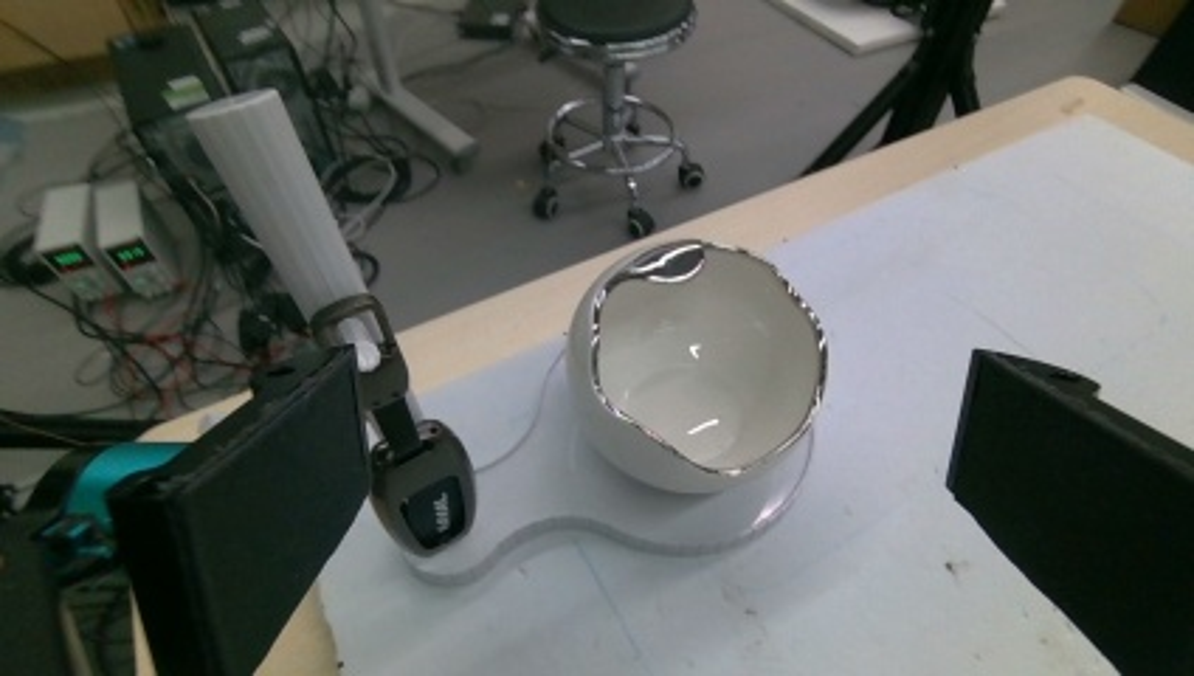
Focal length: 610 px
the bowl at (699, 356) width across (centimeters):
13
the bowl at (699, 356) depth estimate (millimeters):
366
